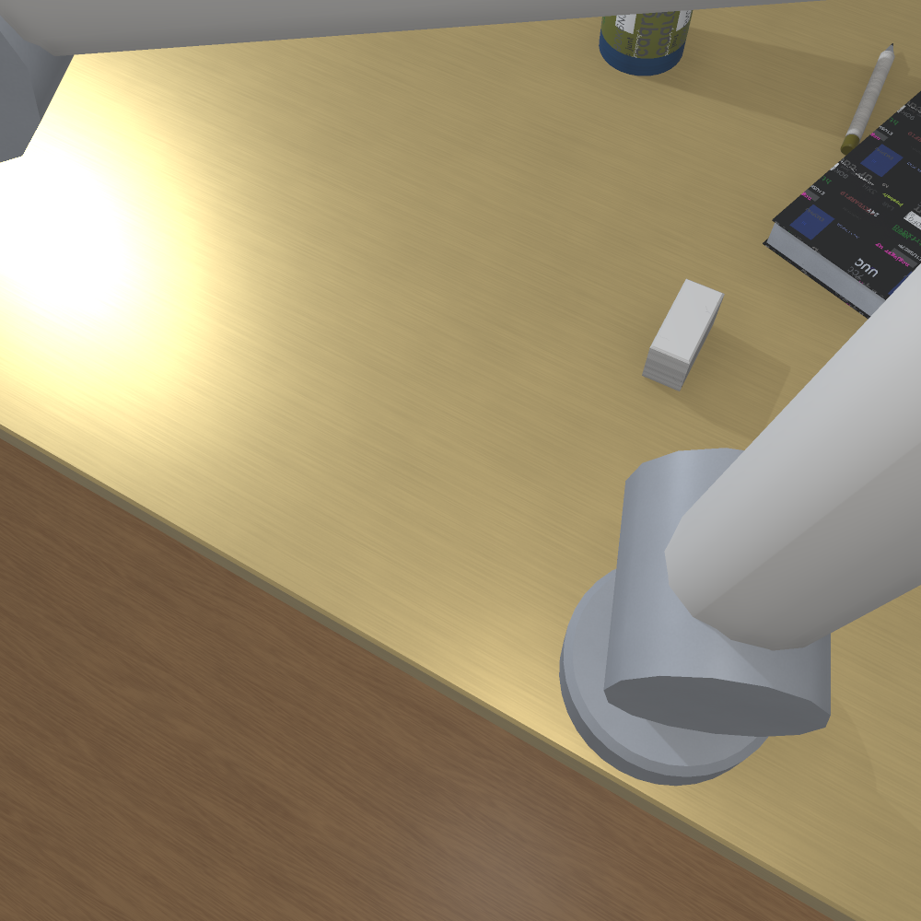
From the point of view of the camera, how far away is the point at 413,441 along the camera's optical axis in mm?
545

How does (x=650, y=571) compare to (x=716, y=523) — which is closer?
(x=716, y=523)

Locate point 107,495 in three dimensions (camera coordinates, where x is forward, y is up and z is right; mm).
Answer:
(549, -20, -202)

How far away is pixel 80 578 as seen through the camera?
1293 millimetres

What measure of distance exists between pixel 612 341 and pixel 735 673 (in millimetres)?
293

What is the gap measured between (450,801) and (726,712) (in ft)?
2.859

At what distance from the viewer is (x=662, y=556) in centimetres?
34.7

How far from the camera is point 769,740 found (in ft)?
1.535

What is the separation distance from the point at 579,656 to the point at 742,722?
10.4 cm

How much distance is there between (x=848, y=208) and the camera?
23.11 inches

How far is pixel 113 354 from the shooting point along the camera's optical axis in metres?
0.576

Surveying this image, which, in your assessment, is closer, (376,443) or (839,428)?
(839,428)

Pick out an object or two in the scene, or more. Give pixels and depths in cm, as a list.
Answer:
- pen (868,100): 64.5 cm

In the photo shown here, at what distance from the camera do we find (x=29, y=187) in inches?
25.04

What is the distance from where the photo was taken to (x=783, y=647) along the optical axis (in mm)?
319

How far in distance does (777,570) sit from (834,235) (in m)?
0.370

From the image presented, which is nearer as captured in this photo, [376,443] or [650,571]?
[650,571]

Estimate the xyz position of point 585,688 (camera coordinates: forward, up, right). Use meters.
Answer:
(0.446, -0.106, 0.058)
